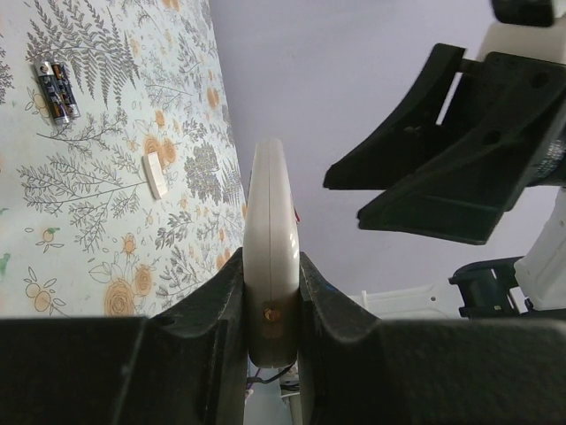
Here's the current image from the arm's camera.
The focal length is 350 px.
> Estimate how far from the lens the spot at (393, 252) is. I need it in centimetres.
approx. 79.2 cm
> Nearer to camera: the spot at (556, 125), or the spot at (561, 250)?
the spot at (556, 125)
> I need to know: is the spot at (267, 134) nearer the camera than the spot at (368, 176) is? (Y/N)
N
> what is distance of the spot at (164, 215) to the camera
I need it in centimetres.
approx. 38.6 cm
